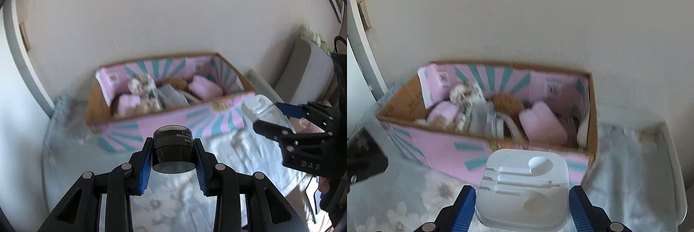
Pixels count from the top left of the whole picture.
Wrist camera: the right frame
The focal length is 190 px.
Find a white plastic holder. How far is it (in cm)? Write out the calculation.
Pixel: (522, 189)
Opposite edges: (480, 186), (568, 195)
Span in pixels = sqrt((568 - 480)^2 + (195 - 186)^2) = 88 px
Physical span: about 5.6 cm
Depth = focal length * physical span / span in pixels = 190 * 5.6 / 88 = 12.1 cm
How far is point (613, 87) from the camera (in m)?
0.289
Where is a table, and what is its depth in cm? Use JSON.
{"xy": [675, 177], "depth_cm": 23.0}
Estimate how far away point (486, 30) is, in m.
0.279
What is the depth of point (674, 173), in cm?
23.7
